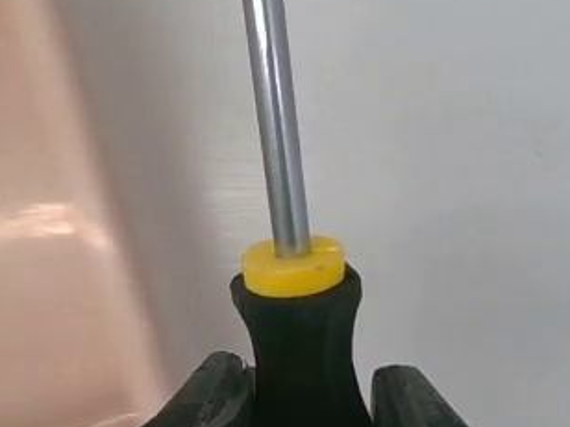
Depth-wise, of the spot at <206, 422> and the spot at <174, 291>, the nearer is the spot at <206, 422>.
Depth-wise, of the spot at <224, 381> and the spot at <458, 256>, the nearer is the spot at <224, 381>.
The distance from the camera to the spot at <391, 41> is 40.9 cm.
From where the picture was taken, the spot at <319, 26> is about 41.0 cm away.
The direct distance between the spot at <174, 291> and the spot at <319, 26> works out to 15.3 cm.
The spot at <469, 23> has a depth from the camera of 40.8 cm.
